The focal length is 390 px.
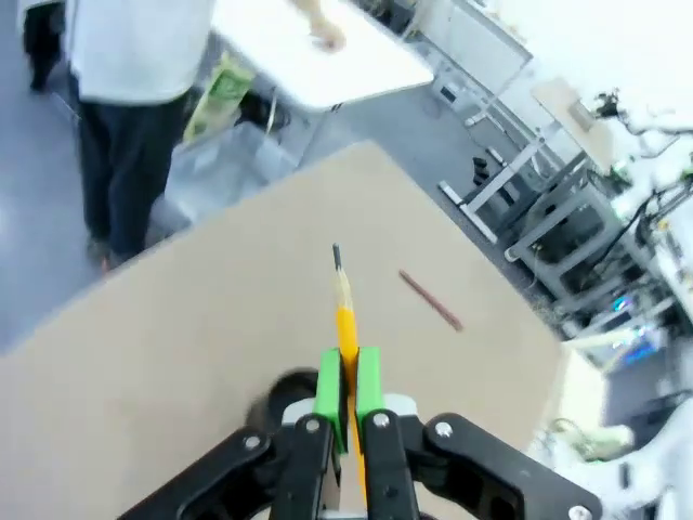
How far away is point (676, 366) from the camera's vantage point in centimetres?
259.5

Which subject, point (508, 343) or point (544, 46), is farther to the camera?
point (544, 46)

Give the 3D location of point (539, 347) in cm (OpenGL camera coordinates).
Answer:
(37.6, -15.7, -69.6)

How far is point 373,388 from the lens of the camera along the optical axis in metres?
0.12

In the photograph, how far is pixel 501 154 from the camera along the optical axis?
3.21m

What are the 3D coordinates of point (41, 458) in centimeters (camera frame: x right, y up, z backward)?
(-31.9, -20.0, -28.3)

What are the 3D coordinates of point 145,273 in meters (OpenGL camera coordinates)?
(-0.249, -0.008, -0.442)

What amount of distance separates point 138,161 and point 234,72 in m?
0.87

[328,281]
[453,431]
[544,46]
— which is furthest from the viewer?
[544,46]

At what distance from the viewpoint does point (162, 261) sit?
0.46 metres

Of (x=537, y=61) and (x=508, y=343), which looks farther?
(x=537, y=61)

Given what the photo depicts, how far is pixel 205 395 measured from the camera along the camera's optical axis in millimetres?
408

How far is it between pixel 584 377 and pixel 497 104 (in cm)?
339.8

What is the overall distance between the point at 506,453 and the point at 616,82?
13.265 feet

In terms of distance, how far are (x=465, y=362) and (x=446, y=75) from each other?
10.840 ft

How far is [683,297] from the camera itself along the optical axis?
1.61 meters

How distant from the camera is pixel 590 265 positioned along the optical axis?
7.497ft

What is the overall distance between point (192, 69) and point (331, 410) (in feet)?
2.71

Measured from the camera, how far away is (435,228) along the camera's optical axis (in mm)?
727

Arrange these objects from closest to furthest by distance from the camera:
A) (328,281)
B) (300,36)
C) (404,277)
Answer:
1. (328,281)
2. (404,277)
3. (300,36)

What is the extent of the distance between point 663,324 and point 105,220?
12.086ft

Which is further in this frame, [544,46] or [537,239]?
[544,46]

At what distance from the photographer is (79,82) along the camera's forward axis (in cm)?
63.3
